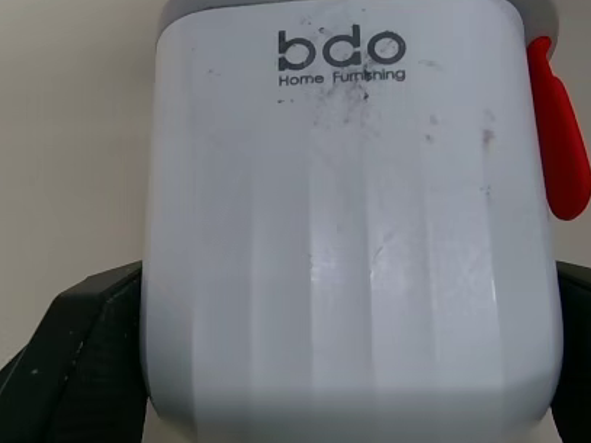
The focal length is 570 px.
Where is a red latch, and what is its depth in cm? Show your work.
Position in the image: (567, 164)
Edges: (548, 37), (574, 217)
Size in pixels = √((574 − 548)² + (217 − 37)²) = 182 px
Physical size ≈ 3.1 cm
Depth = focal length × physical size ÷ size in pixels = 570 × 3.1 ÷ 182 = 9.7 cm
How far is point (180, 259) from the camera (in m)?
0.075
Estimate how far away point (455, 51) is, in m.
0.080
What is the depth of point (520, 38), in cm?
8.8
